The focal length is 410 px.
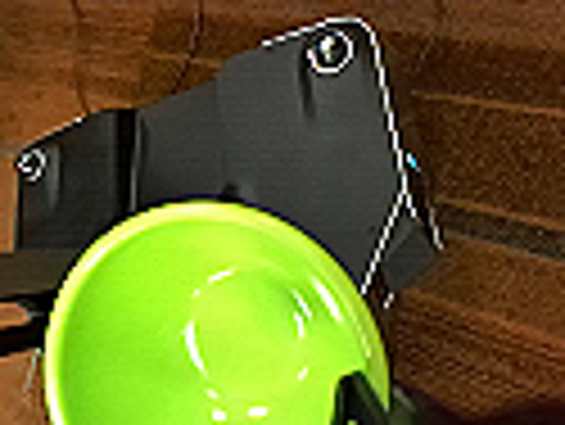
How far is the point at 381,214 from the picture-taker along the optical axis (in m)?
0.445

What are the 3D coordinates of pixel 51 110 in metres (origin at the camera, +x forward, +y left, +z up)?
(1.123, 0.605, 0.269)

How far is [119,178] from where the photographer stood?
0.642m

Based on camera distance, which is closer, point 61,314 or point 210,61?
point 61,314

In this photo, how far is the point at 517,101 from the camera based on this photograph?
25.90 inches

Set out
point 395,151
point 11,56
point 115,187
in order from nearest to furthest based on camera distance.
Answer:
point 395,151 < point 115,187 < point 11,56

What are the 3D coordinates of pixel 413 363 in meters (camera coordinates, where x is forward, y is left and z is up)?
(0.686, -0.225, -0.260)

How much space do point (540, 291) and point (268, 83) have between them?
20.57 inches

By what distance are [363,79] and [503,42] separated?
0.372m

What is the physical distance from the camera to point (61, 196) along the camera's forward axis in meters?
0.679

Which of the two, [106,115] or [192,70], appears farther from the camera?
[192,70]

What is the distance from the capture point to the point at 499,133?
662 mm

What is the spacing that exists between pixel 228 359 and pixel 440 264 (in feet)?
1.919

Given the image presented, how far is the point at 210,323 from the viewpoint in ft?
0.582

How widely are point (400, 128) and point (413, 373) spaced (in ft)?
1.452

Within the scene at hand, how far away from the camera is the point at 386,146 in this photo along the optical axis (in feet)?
1.495

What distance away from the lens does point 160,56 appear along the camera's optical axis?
3.239 feet

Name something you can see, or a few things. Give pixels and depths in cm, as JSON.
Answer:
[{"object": "light green bowl", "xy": [219, 323], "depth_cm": 17.6}]
